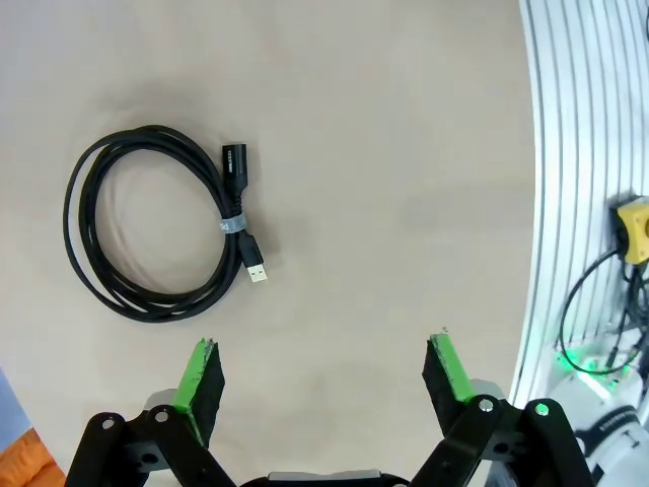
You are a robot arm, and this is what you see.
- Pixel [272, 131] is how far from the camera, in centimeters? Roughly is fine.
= 25
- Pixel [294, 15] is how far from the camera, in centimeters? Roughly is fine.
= 22
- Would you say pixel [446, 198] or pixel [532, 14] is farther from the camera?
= pixel [532, 14]
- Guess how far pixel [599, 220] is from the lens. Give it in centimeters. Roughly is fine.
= 42
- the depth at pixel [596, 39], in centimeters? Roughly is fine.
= 34
